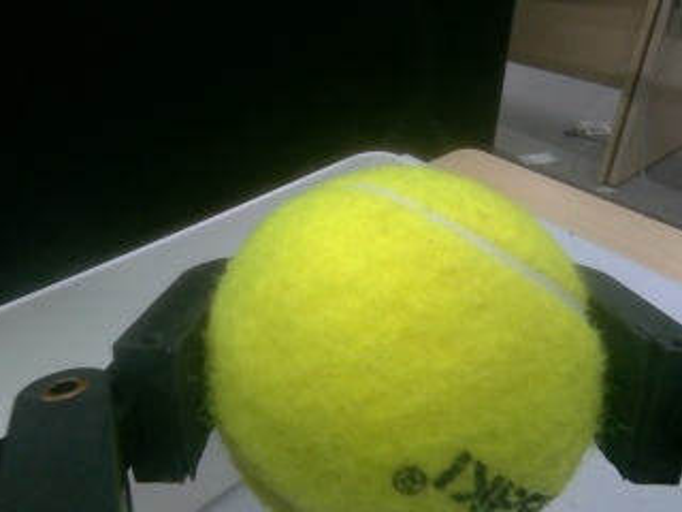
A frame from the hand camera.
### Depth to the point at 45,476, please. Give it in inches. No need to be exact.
2 inches from the camera.

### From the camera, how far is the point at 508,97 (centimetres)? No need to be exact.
Roughly 235 centimetres.

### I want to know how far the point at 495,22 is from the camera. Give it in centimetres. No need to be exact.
Around 130 centimetres.

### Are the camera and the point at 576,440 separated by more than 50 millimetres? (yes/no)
yes

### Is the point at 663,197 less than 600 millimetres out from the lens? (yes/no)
no

